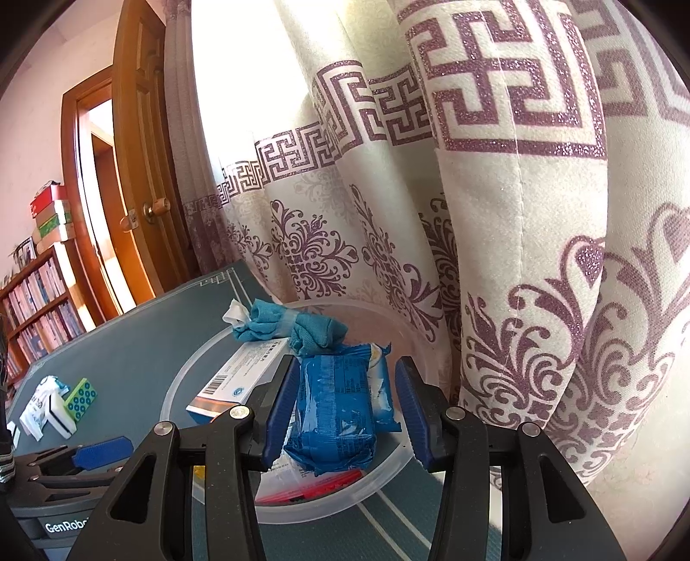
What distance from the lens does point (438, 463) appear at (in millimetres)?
63

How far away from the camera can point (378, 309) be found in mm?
250

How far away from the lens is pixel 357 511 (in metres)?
0.12

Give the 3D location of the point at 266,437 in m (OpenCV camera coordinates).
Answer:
(-0.024, 0.044, 0.070)

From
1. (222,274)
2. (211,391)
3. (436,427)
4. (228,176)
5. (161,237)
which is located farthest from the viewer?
(161,237)

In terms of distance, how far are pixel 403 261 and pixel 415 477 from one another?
0.13m

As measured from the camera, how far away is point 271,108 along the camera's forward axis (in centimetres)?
22.1

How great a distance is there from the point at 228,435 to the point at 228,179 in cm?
37.2

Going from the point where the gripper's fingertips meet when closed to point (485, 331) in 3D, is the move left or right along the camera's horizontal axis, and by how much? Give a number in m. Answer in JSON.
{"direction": "right", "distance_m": 0.048}

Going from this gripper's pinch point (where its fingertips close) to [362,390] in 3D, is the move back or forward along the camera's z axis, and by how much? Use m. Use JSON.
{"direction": "forward", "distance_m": 0.020}

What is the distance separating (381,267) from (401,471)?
0.15 m

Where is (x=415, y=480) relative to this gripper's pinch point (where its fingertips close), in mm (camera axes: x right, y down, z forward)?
(41, 79, 0)

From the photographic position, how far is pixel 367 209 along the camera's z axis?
0.17 meters

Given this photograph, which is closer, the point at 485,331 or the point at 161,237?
the point at 485,331

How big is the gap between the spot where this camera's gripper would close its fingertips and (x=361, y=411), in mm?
30

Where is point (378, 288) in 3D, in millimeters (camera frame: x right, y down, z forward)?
(32, -3, 266)

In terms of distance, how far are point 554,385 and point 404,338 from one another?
149 mm

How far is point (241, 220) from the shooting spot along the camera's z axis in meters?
0.37

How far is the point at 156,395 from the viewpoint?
227mm

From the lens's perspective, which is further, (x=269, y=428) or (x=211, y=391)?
(x=211, y=391)

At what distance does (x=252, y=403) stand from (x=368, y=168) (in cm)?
11.6

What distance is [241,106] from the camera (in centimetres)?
23.2

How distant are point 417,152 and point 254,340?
0.716 ft

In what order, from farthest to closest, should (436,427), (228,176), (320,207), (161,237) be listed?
(161,237) → (228,176) → (320,207) → (436,427)

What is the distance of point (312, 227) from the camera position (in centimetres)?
27.4

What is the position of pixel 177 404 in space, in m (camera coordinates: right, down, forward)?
(-0.144, 0.095, 0.178)

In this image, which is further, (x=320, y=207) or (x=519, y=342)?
(x=320, y=207)
